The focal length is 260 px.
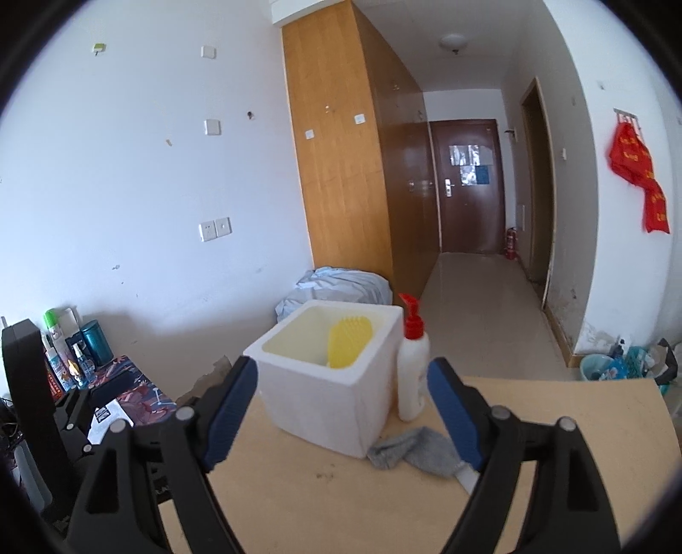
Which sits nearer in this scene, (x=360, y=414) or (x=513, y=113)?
(x=360, y=414)

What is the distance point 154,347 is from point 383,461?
3.290ft

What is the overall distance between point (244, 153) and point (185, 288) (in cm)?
76.6

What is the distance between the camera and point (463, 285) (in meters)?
2.559

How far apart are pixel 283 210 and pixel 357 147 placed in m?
0.596

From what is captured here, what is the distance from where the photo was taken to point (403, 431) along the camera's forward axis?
350 millimetres

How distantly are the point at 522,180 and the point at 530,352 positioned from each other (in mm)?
2205

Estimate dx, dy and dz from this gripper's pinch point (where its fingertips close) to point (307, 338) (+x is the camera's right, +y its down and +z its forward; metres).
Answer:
(-0.059, 0.045, 0.304)

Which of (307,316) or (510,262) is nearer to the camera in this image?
(307,316)

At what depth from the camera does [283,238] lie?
154.8 cm

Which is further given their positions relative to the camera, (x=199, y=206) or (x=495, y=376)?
(x=495, y=376)

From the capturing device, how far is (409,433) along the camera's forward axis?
32.0 cm

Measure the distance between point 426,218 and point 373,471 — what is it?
2.727 metres

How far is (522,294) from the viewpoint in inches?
84.70

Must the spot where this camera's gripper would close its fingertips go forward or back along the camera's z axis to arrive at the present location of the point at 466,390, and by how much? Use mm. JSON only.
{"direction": "back", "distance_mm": 40}

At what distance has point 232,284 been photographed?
4.053 ft

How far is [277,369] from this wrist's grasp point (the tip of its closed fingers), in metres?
0.199

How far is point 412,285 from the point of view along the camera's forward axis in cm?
213.2

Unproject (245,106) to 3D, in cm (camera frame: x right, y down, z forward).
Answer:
(-54.2, -102.6, 112.3)

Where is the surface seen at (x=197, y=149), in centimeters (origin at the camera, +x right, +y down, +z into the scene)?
(-66.9, -65.0, 94.2)

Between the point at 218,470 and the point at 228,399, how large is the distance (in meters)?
0.351

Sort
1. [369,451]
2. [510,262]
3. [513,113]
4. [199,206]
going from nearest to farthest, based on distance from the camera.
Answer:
[369,451]
[199,206]
[513,113]
[510,262]

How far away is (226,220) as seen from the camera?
116.4 cm

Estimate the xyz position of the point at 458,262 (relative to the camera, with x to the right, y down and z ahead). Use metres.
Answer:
(1.559, -0.365, 3.247)

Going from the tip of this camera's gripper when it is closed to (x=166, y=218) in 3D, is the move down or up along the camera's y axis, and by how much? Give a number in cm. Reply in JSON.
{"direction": "up", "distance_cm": 33.4}

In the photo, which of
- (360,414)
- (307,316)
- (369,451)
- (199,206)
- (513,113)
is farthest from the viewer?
(513,113)

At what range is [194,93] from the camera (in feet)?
2.723
